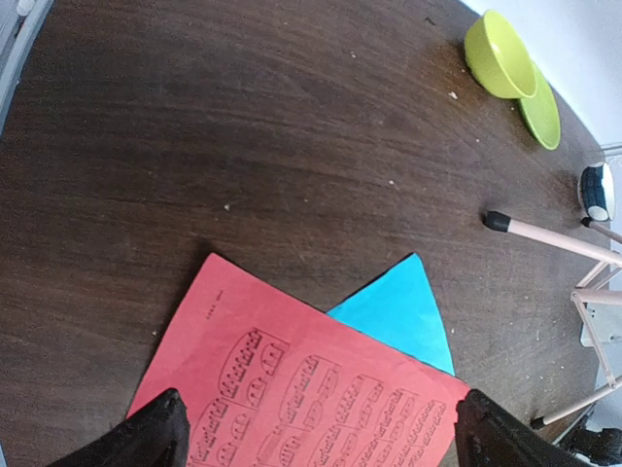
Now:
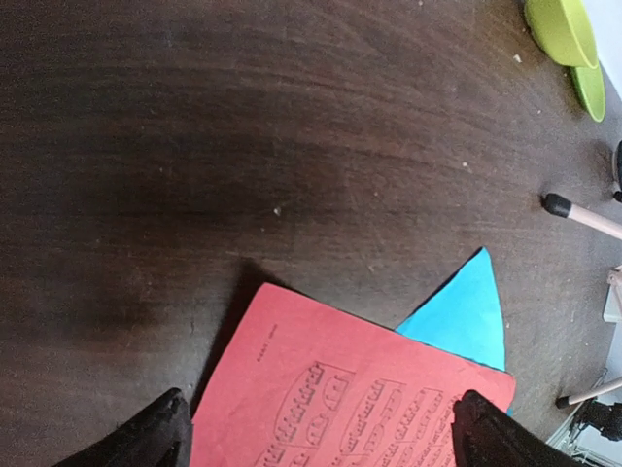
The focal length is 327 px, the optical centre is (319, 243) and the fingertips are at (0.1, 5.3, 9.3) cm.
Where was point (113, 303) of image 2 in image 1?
[107, 260]
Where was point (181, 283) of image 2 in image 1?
[155, 251]
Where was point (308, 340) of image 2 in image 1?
[248, 308]
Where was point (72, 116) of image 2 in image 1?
[94, 133]
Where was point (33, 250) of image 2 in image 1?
[58, 218]
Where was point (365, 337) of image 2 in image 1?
[298, 314]
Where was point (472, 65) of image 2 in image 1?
[401, 102]
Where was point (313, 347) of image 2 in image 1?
[252, 315]
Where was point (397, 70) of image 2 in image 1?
[327, 109]
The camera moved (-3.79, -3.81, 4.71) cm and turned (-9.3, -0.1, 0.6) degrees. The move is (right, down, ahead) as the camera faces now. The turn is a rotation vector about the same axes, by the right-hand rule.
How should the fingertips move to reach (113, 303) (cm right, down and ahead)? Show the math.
In image 1: (107, 260)
Lens distortion: significant, but it mostly cancels in the depth
Without the rotation = (107, 260) rotated by (9.3, 0.1, -0.6) degrees = (107, 209)
Parallax in y = 209 - 303 = -94 px
Pixels from centre = 209 - 243 = -34 px
Depth = (focal length · move down - pixels from centre · move ahead) / parallax = (327 · (-3.81) - (-34) · 4.71) / (-94) = (-1245.87 - (-160.14)) / (-94) = -1085.73 / (-94) = 11.6 cm
Right of the camera ≈ -8.6 cm
Down from the camera ≈ 2.5 cm
From the fingertips = (right, down, depth) - fingertips = (-8.6, 2.5, 11.6) - (0.1, 5.3, 9.3) = (-8.7, -2.8, 2.3) cm
If I closed now, would that point be between the fingertips? no
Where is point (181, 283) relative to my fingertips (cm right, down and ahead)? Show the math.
In image 1: (155, 251)
Lens distortion: significant, but it mostly cancels in the depth
Without the rotation = (155, 251) rotated by (9.3, 0.1, -0.6) degrees = (154, 199)
Parallax in y = 199 - 283 = -84 px
Pixels from centre = 199 - 243 = -44 px
Depth = (focal length · move down - pixels from centre · move ahead) / parallax = (327 · (-3.81) - (-44) · 4.71) / (-84) = (-1245.87 - (-207.24)) / (-84) = -1038.63 / (-84) = 12.4 cm
Right of the camera ≈ -5.6 cm
Down from the camera ≈ 1.6 cm
From the fingertips = (right, down, depth) - fingertips = (-5.6, 1.6, 12.4) - (0.1, 5.3, 9.3) = (-5.7, -3.7, 3.1) cm
If I closed now, would that point be between the fingertips? no
